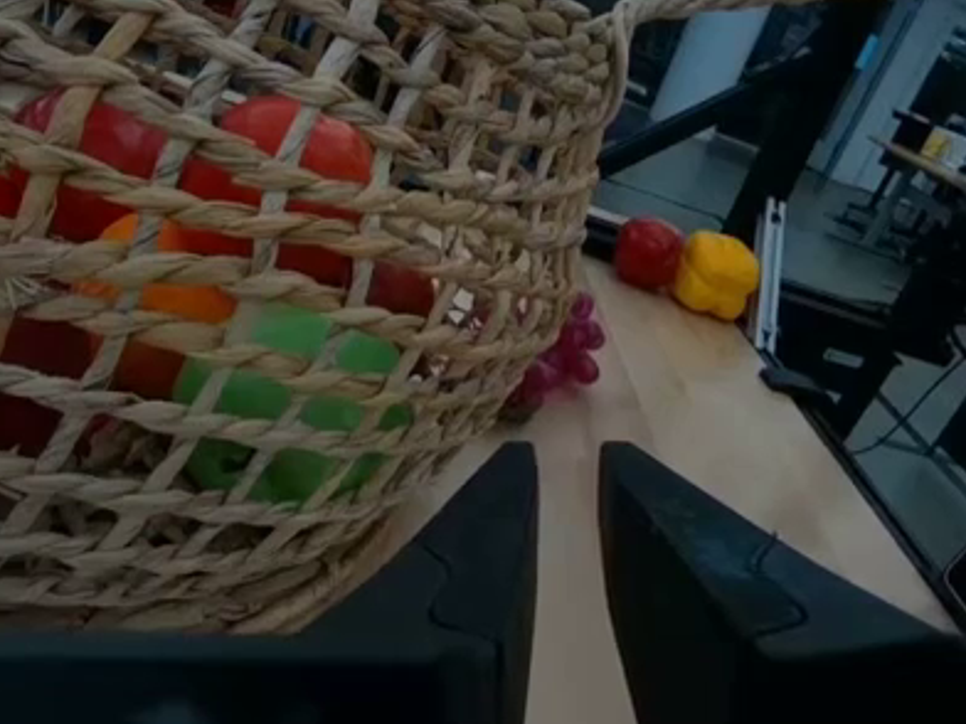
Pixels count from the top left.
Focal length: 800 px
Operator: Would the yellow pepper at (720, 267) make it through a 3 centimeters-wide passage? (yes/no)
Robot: no
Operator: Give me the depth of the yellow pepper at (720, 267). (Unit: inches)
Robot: 27.9
